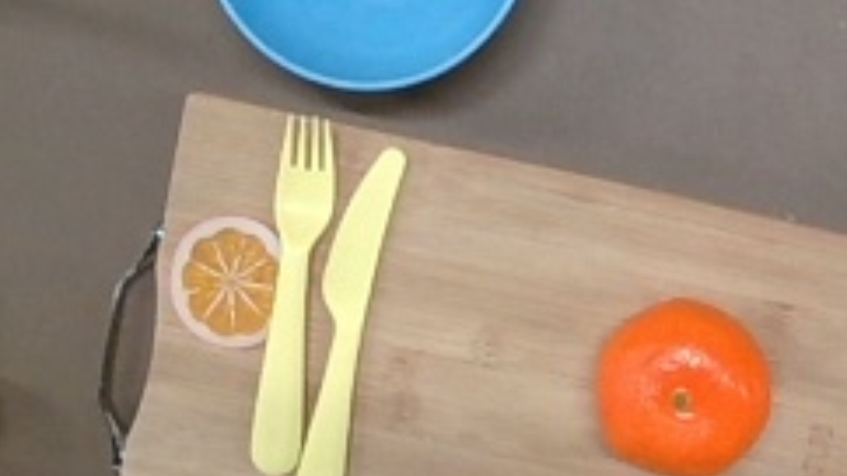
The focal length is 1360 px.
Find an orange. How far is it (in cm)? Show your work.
Pixel: (684, 376)
Opposite edges: (596, 388), (768, 388)
Size in the image = 768 - 596 = 172 px
Real size: about 7.0 cm
Depth = focal length * real size / size in the image = 1360 * 7.0 / 172 = 55.3 cm
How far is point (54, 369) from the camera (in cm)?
61.5
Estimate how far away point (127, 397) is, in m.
0.62
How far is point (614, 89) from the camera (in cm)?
59.7
